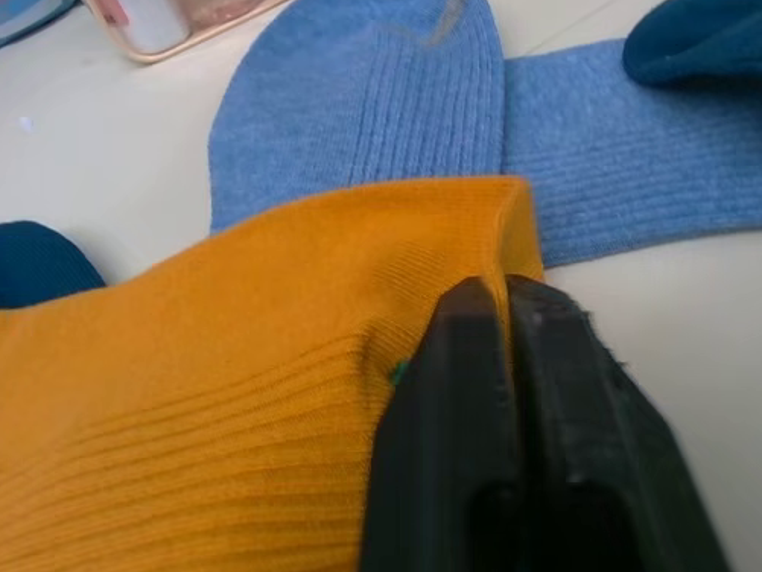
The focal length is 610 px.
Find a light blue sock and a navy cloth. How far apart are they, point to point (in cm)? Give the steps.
Light blue sock: at (371, 82), depth ≈ 16.3 cm
Navy cloth: at (12, 265), depth ≈ 15.6 cm
Offset across the image ≈ 10.5 cm
Depth offset = 16.3 - 15.6 = 0.7 cm
Distance = sqrt(offset across the image^2 + depth offset^2) = sqrt(10.5^2 + 0.7^2) = 10.5 cm
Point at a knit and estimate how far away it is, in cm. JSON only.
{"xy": [165, 428], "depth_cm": 9.8}
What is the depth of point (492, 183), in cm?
11.6
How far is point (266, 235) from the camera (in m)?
0.129
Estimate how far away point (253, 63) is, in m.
0.183
